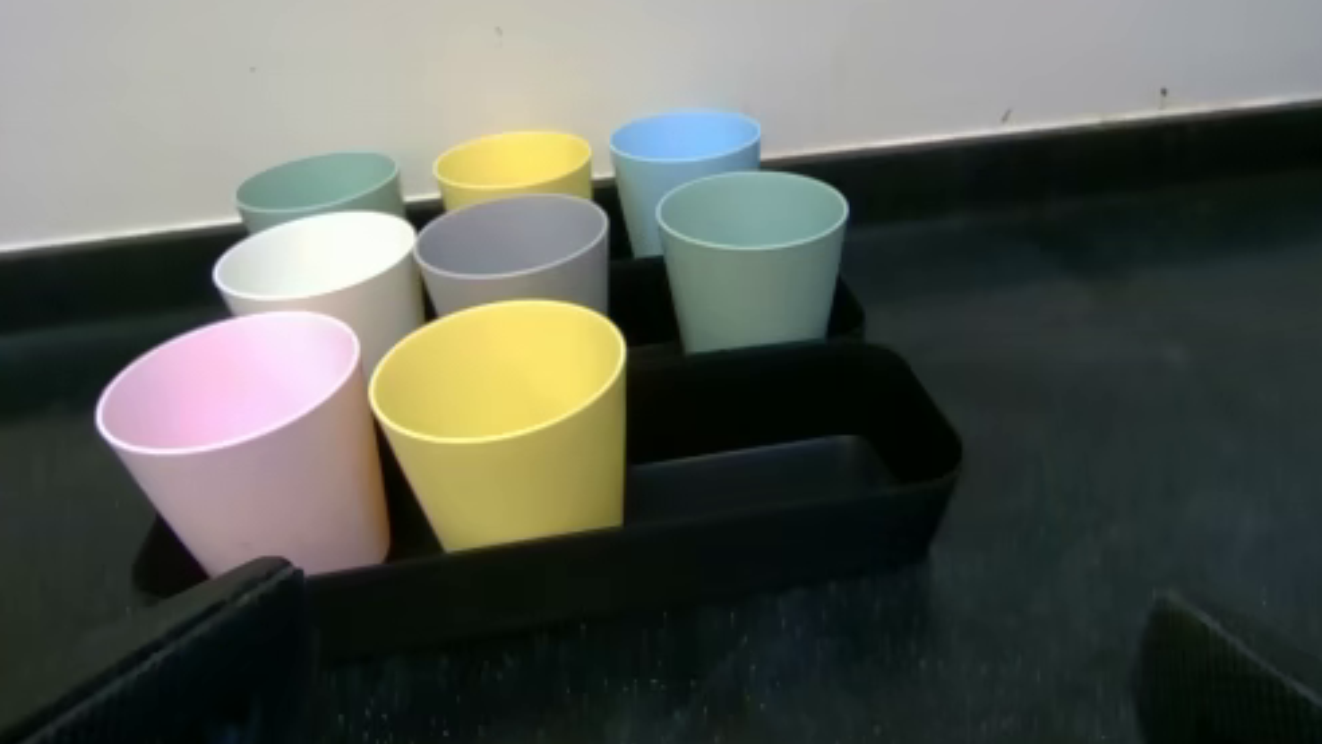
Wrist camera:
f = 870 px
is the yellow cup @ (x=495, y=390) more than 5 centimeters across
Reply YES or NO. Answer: YES
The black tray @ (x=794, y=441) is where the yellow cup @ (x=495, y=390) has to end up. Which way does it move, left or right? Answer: right
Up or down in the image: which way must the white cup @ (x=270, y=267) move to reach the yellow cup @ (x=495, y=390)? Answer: down
